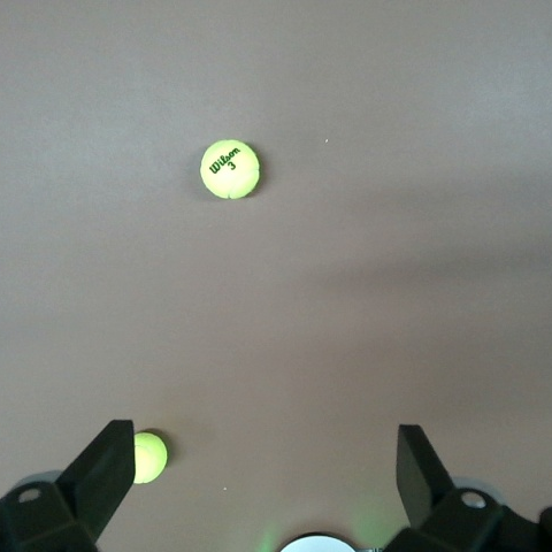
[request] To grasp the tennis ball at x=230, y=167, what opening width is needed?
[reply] 6.7 centimetres
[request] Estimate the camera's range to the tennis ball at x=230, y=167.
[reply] 50.2 centimetres
